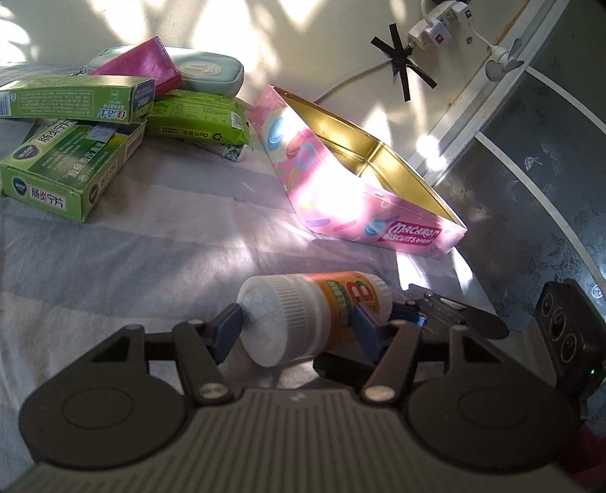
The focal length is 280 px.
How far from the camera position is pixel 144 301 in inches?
5.61

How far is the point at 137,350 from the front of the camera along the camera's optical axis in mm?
75

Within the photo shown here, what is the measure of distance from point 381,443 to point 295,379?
12.6 centimetres

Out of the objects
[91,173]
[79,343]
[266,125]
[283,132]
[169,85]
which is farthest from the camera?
[266,125]

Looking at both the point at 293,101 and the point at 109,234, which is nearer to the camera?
the point at 109,234

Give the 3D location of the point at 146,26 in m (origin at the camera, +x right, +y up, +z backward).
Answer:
(-0.237, 0.347, -0.302)

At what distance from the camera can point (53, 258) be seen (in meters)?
0.120

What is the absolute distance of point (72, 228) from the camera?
14.0 centimetres

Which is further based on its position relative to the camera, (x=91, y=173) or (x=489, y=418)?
(x=91, y=173)

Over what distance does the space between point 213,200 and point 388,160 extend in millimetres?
465

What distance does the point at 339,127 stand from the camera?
544 millimetres

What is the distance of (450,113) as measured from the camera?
64.2 cm

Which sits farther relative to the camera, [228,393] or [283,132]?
[283,132]

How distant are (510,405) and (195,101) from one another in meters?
0.337

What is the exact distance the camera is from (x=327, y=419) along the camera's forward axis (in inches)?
2.04

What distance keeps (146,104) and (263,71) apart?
0.334 metres

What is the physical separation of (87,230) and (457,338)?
20.6cm

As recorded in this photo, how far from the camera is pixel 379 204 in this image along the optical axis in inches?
11.00

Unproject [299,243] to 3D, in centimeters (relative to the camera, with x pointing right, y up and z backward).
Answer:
(0.4, 0.1, -26.1)

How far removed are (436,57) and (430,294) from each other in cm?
60.2

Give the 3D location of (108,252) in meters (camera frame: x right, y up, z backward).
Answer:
(-0.116, -0.005, -0.147)

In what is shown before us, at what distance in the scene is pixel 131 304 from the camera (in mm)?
137

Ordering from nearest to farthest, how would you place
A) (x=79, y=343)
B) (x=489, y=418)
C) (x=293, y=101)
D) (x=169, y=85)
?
(x=489, y=418)
(x=79, y=343)
(x=169, y=85)
(x=293, y=101)
